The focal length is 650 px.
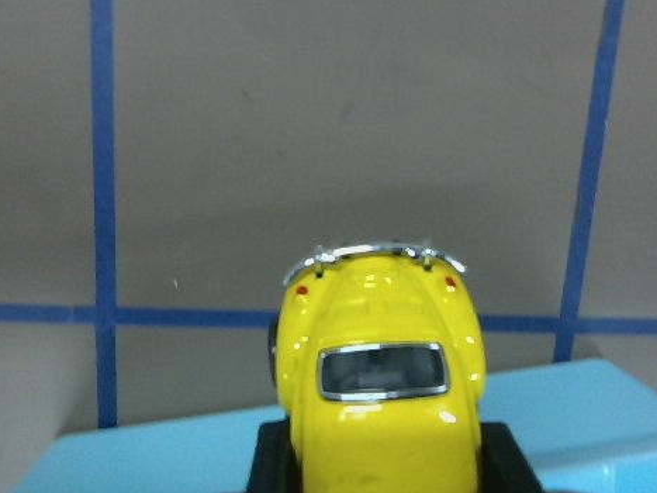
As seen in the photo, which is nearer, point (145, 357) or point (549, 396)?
point (549, 396)

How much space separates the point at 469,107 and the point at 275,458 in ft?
0.73

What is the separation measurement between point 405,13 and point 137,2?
0.12 m

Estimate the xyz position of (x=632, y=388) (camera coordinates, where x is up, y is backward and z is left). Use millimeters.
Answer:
(-68, -314, -146)

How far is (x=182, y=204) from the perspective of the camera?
322mm

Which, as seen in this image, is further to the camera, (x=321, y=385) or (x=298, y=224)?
(x=298, y=224)

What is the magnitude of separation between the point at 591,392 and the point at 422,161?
0.450 feet

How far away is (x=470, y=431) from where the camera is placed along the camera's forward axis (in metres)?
0.14

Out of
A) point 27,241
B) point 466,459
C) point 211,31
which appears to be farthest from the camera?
point 27,241

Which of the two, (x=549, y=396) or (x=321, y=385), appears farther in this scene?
(x=549, y=396)

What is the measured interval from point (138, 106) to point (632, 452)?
26.2cm

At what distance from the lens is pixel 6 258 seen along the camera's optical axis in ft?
1.06

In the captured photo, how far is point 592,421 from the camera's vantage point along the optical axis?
288 millimetres

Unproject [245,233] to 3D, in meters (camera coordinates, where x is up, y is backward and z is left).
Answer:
(0.007, -0.327, 0.041)

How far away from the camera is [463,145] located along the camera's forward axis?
0.32 m

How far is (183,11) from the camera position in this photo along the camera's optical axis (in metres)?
0.30

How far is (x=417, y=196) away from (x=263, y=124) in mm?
84

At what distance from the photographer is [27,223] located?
1.051 feet

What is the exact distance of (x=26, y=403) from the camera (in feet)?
1.13

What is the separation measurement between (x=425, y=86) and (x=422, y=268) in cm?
17.4

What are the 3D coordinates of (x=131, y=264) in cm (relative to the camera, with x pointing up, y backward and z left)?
(-0.9, -32.8, 9.8)

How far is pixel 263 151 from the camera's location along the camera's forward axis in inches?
12.49

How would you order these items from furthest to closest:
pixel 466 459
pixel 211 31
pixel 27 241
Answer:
pixel 27 241 > pixel 211 31 > pixel 466 459
